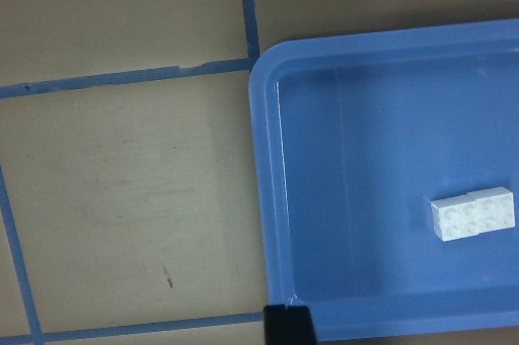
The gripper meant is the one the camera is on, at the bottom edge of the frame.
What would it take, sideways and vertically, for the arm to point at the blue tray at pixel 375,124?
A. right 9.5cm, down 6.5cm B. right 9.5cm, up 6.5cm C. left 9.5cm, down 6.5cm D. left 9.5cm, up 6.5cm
B
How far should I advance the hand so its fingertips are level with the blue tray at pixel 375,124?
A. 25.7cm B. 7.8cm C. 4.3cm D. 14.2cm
A
